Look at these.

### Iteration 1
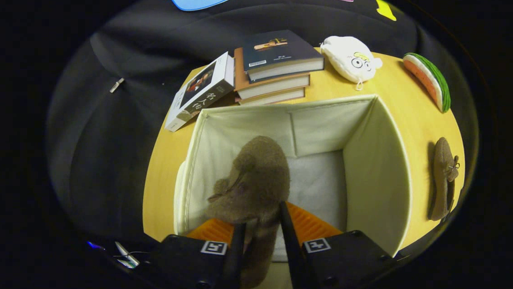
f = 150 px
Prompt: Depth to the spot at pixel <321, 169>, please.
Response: 24.7 centimetres

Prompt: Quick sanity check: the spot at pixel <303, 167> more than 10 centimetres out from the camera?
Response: yes


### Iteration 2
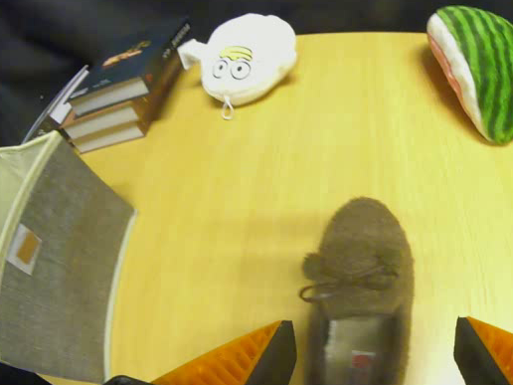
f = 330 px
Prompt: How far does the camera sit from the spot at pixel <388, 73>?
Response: 48.7 centimetres


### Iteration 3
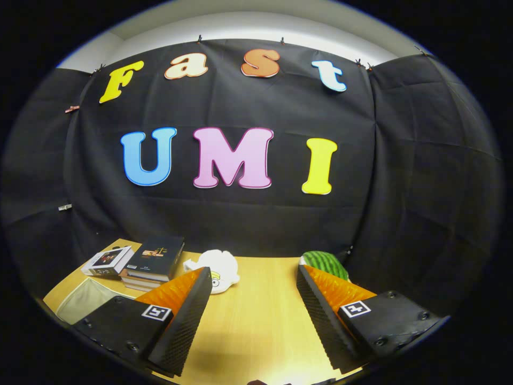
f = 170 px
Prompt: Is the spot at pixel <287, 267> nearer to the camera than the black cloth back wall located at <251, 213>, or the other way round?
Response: the spot at pixel <287, 267>

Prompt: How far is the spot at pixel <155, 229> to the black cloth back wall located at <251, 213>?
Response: 51.3 centimetres

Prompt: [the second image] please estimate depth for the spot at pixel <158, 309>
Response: 33.7 centimetres

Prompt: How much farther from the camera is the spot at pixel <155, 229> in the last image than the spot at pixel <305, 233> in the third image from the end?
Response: 71.8 centimetres

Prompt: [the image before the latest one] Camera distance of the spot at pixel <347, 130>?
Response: 41.9 centimetres

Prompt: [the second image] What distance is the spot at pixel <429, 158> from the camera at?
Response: 35.2 centimetres

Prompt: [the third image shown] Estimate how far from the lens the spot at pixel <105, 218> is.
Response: 72.9 centimetres

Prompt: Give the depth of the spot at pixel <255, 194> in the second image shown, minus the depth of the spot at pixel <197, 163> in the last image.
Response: -36.6 centimetres

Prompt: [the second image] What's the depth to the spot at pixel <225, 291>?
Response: 32.7 centimetres

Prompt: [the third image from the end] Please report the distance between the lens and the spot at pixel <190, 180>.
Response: 12.2 centimetres

